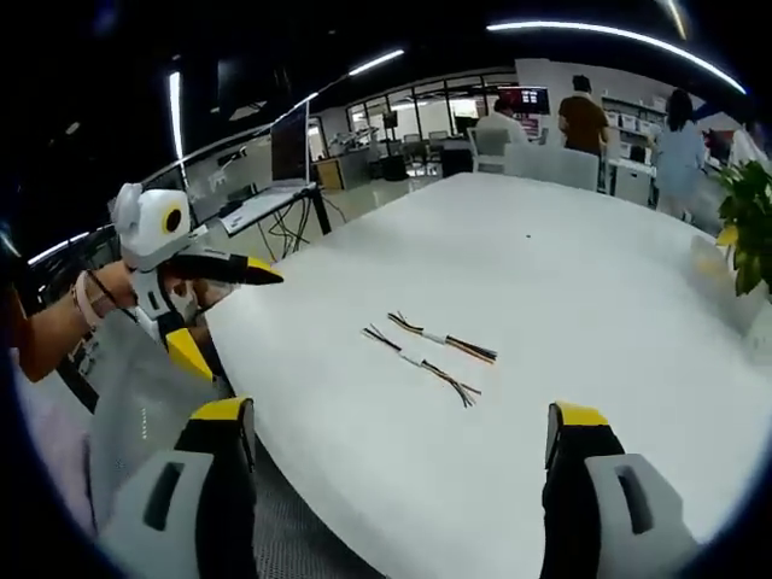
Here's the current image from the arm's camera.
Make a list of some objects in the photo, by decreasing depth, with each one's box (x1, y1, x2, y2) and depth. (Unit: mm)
black office chair: [402, 134, 428, 169]; 4669 mm
black office chair: [428, 130, 449, 163]; 4491 mm
black computer monitor: [384, 111, 398, 129]; 3930 mm
black computer monitor: [270, 104, 309, 182]; 648 mm
white desk: [221, 188, 302, 235]; 619 mm
white desk: [207, 174, 772, 579]; 289 mm
multicolored wire bundle: [388, 311, 497, 364]; 284 mm
multicolored wire bundle: [362, 324, 481, 408]; 252 mm

